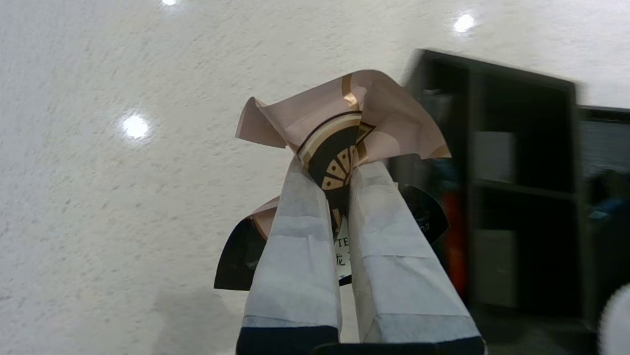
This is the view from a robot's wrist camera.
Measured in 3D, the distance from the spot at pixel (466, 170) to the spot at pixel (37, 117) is 36.8 centimetres.
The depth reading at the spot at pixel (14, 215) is 33.0 centimetres.
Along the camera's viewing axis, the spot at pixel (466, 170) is 25.2 centimetres out.
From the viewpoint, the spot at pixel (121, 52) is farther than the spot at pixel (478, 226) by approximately 12.2 centimetres.
